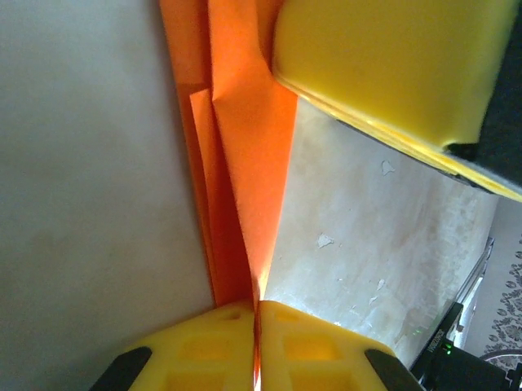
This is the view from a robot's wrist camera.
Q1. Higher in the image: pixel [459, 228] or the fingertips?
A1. Pixel [459, 228].

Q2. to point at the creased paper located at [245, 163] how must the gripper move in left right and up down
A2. Left by 0.1 inches and up by 1.8 inches.

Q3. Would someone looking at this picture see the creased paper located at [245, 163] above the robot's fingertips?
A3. Yes.

